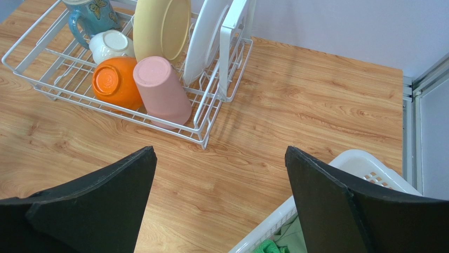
Looking at the gripper, you'd find the cream-yellow plate seen at (161,15) off to the left in this shot.
To line the small white bowl seen at (111,45) up with the gripper, the robot's other arm would have to move it in this image to the right.
